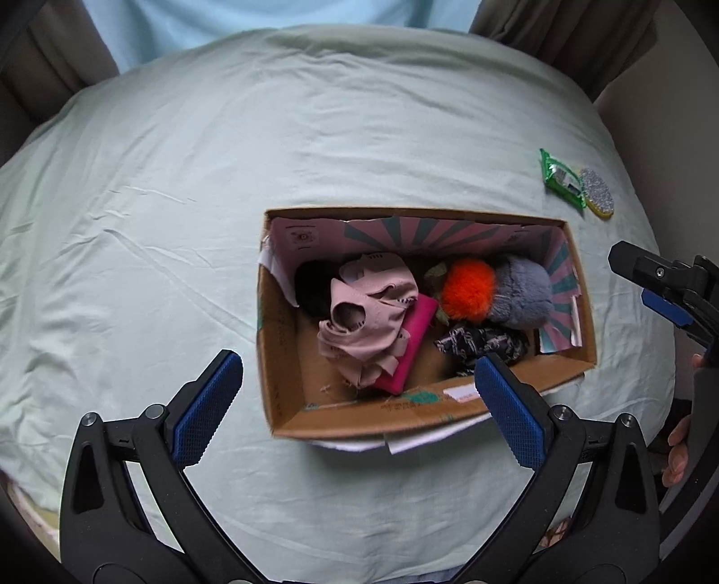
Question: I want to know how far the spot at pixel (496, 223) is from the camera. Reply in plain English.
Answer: Roughly 242 mm from the viewpoint.

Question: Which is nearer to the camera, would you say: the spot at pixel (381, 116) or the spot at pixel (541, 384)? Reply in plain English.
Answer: The spot at pixel (541, 384) is the nearer one.

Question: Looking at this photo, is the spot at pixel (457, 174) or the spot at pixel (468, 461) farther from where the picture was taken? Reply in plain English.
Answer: The farther one is the spot at pixel (457, 174).

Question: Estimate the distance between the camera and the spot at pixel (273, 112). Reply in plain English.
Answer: About 362 mm.

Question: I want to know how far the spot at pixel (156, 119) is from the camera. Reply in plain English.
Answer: About 349 mm.

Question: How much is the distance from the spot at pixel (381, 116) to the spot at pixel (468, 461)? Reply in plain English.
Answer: About 488 mm.

